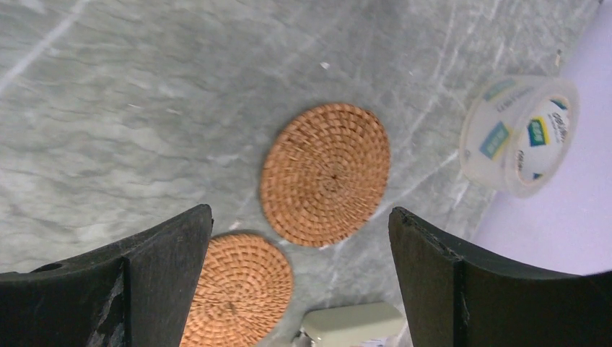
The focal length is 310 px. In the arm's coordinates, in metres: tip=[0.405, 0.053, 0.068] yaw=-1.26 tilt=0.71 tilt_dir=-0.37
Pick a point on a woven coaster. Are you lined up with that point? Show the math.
Woven coaster: at (325, 166)
Going straight down, the gripper lands at: (259, 175)
Offset right in the picture ≈ 0.047 m
Offset up in the picture ≈ -0.001 m
Picture right, in the arm's axes = (cos(yaw), sin(yaw)) = (cos(-1.26), sin(-1.26)) = (0.306, -0.952)
Picture up, in the arm's axes = (-sin(yaw), cos(yaw)) = (0.952, 0.306)
Move = offset right · picture right + offset up · picture up = 0.047 · (0.306, -0.952) + (-0.001) · (0.952, 0.306) = (0.013, -0.045) m
Goal = tip + move = (0.405, 0.053) + (0.013, -0.045) = (0.418, 0.008) m
Distance to move = √(0.013² + (-0.045)²) = 0.047 m
Lined up (within 0.02 m)? 0.047 ≥ 0.02, so no
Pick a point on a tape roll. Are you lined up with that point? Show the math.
Tape roll: at (519, 126)
Going straight down, the gripper lands at: (259, 175)
Offset right in the picture ≈ 0.204 m
Offset up in the picture ≈ 0.018 m
Picture right, in the arm's axes = (cos(yaw), sin(yaw)) = (cos(-1.26), sin(-1.26)) = (0.306, -0.952)
Picture up, in the arm's axes = (-sin(yaw), cos(yaw)) = (0.952, 0.306)
Move = offset right · picture right + offset up · picture up = 0.204 · (0.306, -0.952) + 0.018 · (0.952, 0.306) = (0.080, -0.189) m
Goal = tip + move = (0.405, 0.053) + (0.080, -0.189) = (0.485, -0.136) m
Distance to move = √(0.080² + (-0.189)²) = 0.205 m
Lined up (within 0.02 m)? 0.205 ≥ 0.02, so no
